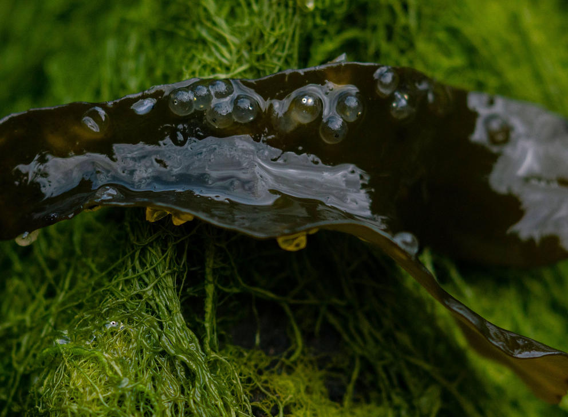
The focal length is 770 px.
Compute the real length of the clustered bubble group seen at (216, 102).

13 mm

